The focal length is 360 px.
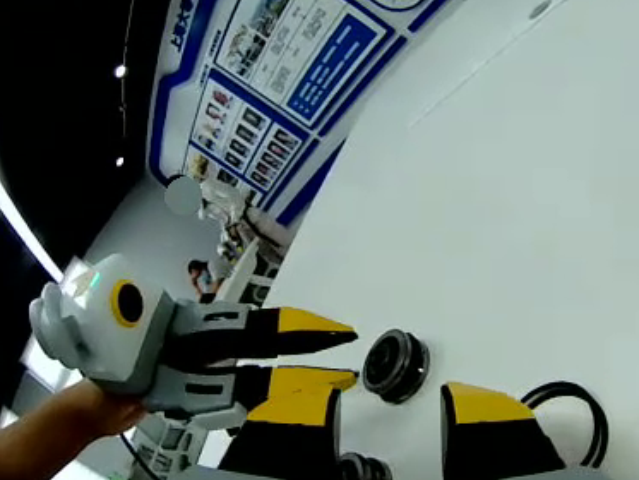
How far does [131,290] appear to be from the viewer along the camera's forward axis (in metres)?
0.194

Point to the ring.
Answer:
[573, 419]

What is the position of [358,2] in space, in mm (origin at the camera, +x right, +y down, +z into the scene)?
(184, -1478, 1911)

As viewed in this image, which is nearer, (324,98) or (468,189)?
(468,189)

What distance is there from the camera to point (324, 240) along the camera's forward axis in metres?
0.588

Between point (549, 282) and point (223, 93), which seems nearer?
point (549, 282)

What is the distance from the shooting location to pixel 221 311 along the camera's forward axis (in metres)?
0.237

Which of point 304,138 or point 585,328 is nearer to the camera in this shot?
point 585,328

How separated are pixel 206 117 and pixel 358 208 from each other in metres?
3.171

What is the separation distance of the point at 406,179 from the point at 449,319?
0.768 feet

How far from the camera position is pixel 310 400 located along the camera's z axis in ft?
0.311

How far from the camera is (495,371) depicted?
144 millimetres

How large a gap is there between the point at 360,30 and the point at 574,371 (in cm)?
242.5

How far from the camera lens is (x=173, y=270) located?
13.390 feet

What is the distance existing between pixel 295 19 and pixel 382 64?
69.2 centimetres

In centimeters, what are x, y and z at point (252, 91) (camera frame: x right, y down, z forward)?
(-59.3, -120.5, 280.6)

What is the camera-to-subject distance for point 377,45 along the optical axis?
6.964 ft

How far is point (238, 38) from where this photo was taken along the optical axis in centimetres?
242.4
